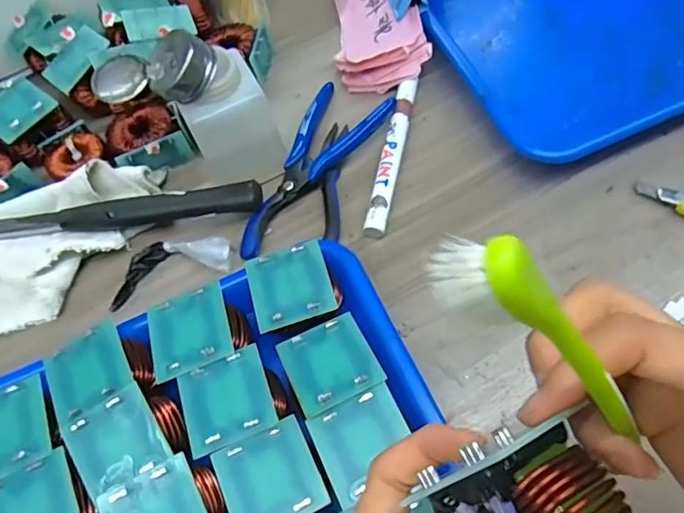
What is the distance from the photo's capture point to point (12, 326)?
0.370 m

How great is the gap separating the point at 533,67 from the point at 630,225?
0.167 metres

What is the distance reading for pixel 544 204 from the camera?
1.205 feet

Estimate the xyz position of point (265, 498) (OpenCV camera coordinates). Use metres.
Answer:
(-0.036, 0.115, 0.257)

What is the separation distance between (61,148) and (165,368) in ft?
0.724

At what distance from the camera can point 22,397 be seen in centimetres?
29.6

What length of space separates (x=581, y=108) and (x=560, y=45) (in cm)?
8.3

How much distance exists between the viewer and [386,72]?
0.422 m

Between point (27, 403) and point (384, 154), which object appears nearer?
point (27, 403)

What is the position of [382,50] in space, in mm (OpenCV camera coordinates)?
(32, -162, 419)

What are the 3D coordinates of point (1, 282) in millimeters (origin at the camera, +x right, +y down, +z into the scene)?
(-225, 17, 372)

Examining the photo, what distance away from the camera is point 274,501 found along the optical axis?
256 millimetres

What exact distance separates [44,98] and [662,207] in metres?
0.446

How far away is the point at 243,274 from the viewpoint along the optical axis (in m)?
0.315

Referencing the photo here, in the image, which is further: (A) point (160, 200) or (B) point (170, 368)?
(A) point (160, 200)

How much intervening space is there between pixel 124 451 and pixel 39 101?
270 mm

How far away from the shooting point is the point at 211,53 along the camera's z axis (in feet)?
1.068

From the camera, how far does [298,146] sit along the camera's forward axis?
399 mm

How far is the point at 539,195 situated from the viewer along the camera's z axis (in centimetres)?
36.8

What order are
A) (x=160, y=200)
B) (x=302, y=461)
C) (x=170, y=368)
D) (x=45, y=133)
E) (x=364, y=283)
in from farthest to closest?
(x=45, y=133) > (x=160, y=200) > (x=364, y=283) > (x=170, y=368) > (x=302, y=461)

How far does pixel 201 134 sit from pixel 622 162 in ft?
0.964

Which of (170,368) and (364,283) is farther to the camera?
(364,283)

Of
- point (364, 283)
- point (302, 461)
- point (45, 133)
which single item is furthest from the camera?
point (45, 133)
